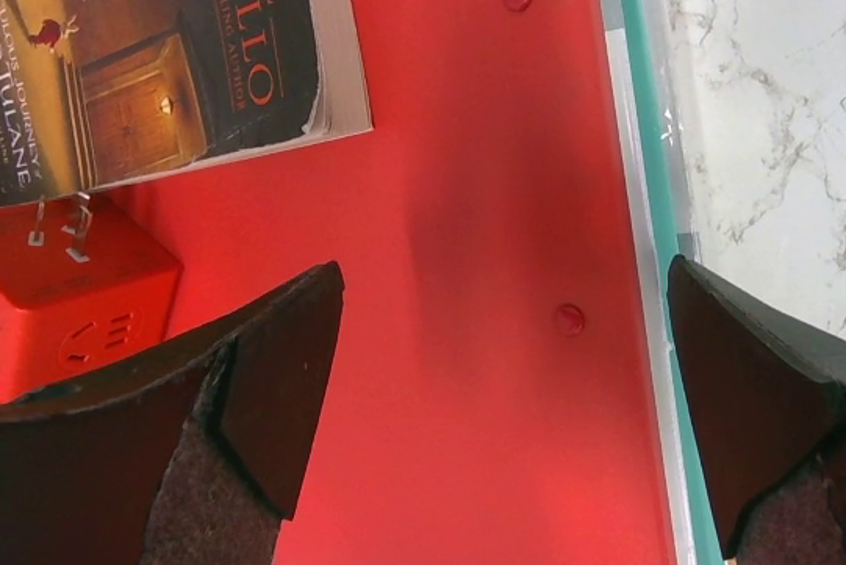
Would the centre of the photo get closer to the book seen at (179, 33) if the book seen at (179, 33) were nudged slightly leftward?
no
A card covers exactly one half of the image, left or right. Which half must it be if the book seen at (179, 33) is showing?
right
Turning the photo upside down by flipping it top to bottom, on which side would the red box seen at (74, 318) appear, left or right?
left
